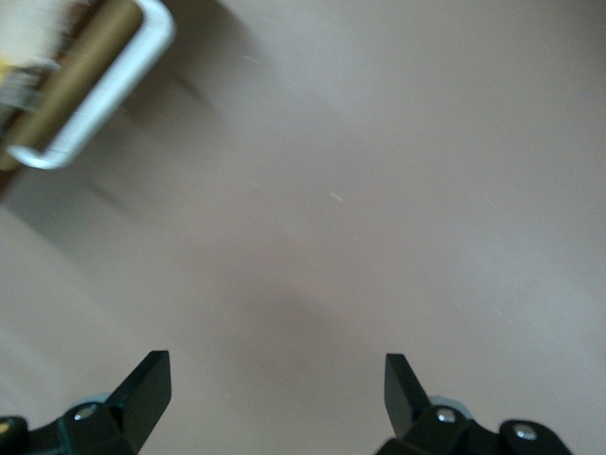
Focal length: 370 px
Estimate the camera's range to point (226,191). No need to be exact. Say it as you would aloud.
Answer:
four hundred fifty-four millimetres
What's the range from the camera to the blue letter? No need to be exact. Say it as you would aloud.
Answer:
not in frame
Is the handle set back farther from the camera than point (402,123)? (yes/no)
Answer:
no
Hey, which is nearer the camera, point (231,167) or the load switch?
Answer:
not in the image
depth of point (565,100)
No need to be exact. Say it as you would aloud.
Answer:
four hundred forty millimetres
